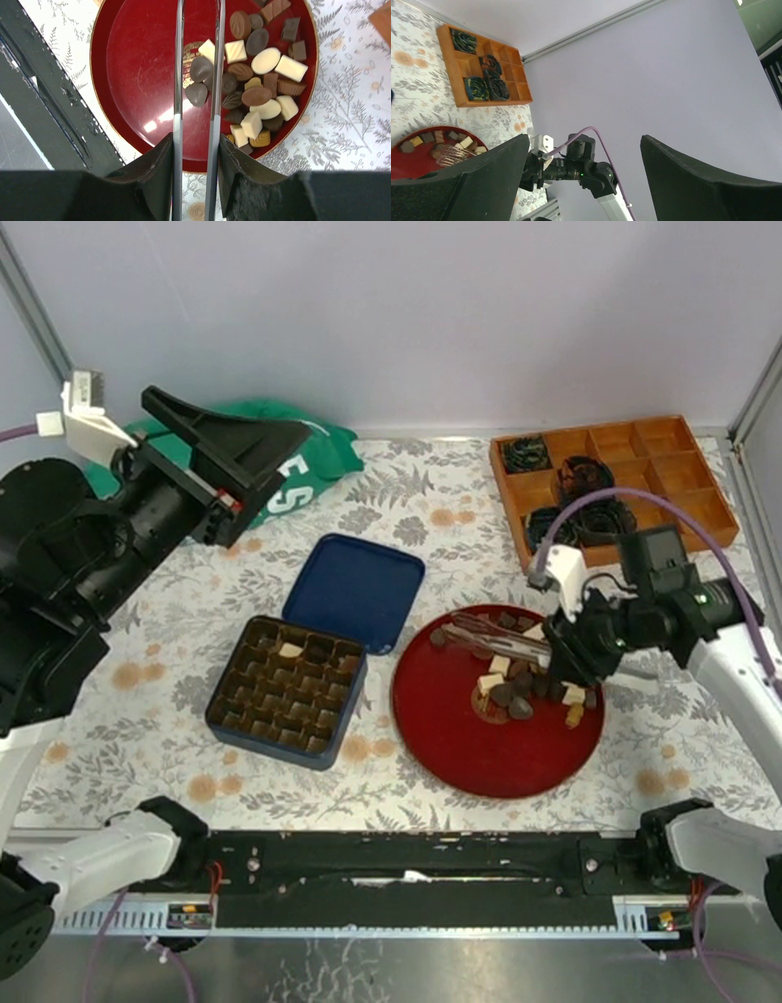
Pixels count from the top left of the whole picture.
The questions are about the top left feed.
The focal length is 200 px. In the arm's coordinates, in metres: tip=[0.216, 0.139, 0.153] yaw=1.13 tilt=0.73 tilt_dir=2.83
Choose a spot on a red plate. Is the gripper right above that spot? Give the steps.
Red plate: pixel (138, 69)
Where the gripper would land: (209, 110)
Offset right in the image ≈ -0.104 m
Offset up in the image ≈ 0.061 m
Image right, in the arm's axes = (cos(yaw), sin(yaw)) = (cos(1.13), sin(1.13)) = (0.427, 0.904)
Image up, in the arm's axes = (-sin(yaw), cos(yaw)) = (-0.904, 0.427)
Move = offset right * image right + offset up * image up = -0.104 * (0.427, 0.904) + 0.061 * (-0.904, 0.427) = (-0.100, -0.068) m
Goal = tip + move = (0.216, 0.139) + (-0.100, -0.068) = (0.116, 0.071) m
Length of the move = sqrt((-0.100)^2 + (-0.068)^2) = 0.121 m
Lined up (within 0.02 m)? 0.121 >= 0.02, so no
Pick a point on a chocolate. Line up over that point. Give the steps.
Chocolate: pixel (256, 90)
Where the gripper would land: (209, 110)
Offset right in the image ≈ 0.061 m
Offset up in the image ≈ 0.031 m
Image right, in the arm's axes = (cos(yaw), sin(yaw)) = (cos(1.13), sin(1.13)) = (0.427, 0.904)
Image up, in the arm's axes = (-sin(yaw), cos(yaw)) = (-0.904, 0.427)
Move = offset right * image right + offset up * image up = 0.061 * (0.427, 0.904) + 0.031 * (-0.904, 0.427) = (-0.002, 0.068) m
Goal = tip + move = (0.216, 0.139) + (-0.002, 0.068) = (0.214, 0.207) m
Length of the move = sqrt((-0.002)^2 + 0.068^2) = 0.068 m
Already lined up (within 0.02 m)? 0.068 >= 0.02, so no
